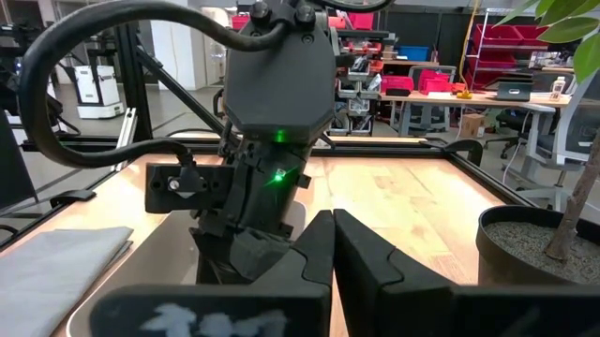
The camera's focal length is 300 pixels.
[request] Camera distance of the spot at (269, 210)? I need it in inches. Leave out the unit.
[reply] 8.4
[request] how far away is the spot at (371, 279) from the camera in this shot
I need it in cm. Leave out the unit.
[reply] 6.3
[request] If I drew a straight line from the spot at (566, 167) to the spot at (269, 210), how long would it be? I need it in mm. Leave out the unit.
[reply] 2250
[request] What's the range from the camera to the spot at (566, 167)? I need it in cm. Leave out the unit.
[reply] 179.0
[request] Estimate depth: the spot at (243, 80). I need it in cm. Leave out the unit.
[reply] 15.9
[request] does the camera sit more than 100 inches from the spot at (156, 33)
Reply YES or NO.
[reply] YES
